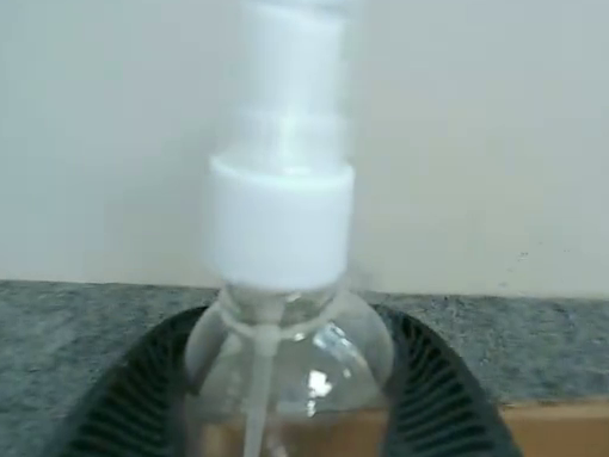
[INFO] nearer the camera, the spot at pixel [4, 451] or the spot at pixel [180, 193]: the spot at pixel [4, 451]
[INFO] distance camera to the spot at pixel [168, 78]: 20 cm
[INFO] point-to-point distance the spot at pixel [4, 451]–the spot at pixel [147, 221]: 10 cm
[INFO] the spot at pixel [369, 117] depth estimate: 20 cm
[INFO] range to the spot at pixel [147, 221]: 24 cm
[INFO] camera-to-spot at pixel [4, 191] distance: 23 cm
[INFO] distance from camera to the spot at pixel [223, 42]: 19 cm
